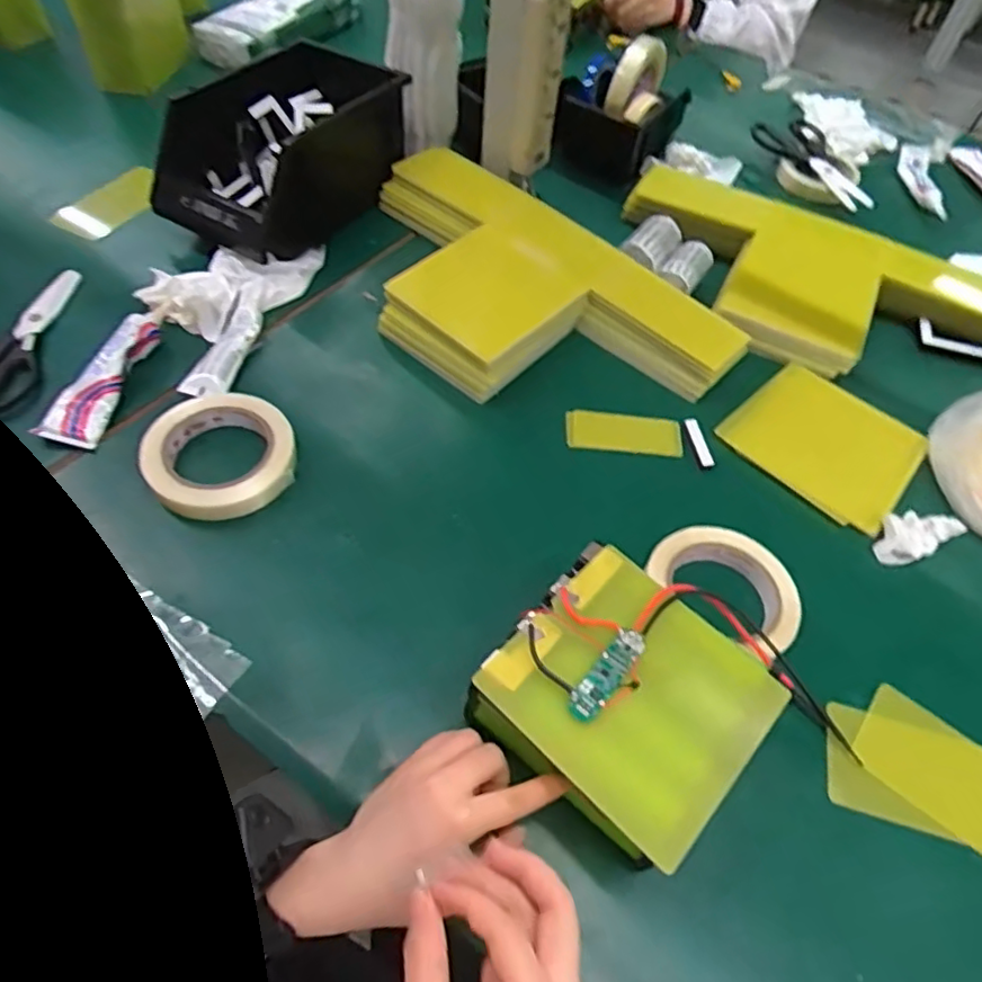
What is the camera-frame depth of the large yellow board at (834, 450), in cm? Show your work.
Edge pixels: (752, 394), (902, 495)
Real size across the view ~ 16.7 cm
Apparent size = sqrt((902 - 752)**2 + (495 - 394)**2) = 181 px
Focal length ~ 680 px
Distance = focal length * real size / apparent size = 680 * 16.7 / 181 = 62.7 cm
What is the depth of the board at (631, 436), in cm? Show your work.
Edge pixels: (565, 429), (682, 439)
Real size across the view ~ 10.8 cm
Apparent size = sqrt((682 - 565)**2 + (439 - 429)**2) = 117 px
Distance = focal length * real size / apparent size = 680 * 10.8 / 117 = 62.8 cm
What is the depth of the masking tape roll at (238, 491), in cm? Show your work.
Edge pixels: (137, 457), (296, 457)
Real size across the view ~ 12.6 cm
Apparent size = 296 - 137 = 159 px
Distance = focal length * real size / apparent size = 680 * 12.6 / 159 = 53.9 cm
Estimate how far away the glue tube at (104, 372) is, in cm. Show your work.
Edge pixels: (159, 311), (61, 443)
Real size across the view ~ 13.9 cm
Apparent size = sqrt((159 - 61)**2 + (443 - 311)**2) = 164 px
Distance = focal length * real size / apparent size = 680 * 13.9 / 164 = 57.6 cm
